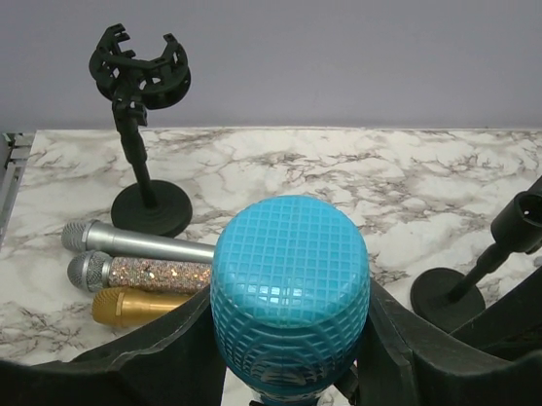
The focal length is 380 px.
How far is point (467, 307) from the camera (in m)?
0.54
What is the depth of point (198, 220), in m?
0.56
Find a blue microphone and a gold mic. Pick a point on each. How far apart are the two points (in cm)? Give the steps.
Blue microphone: at (290, 284), depth: about 9.5 cm
Gold mic: at (122, 307), depth: about 42.4 cm
Offset in the image plane: about 21.9 cm
Depth offset = 42.4 - 9.5 = 32.9 cm
Distance = sqrt(offset in the image plane^2 + depth offset^2) = sqrt(21.9^2 + 32.9^2) = 39.5 cm
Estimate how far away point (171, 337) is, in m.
0.09
